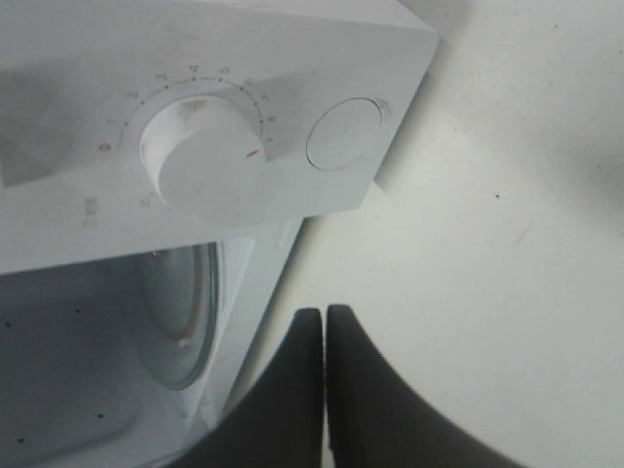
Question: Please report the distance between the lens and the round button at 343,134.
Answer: It's about 17.5 cm away.

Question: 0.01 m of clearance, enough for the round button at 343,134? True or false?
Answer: false

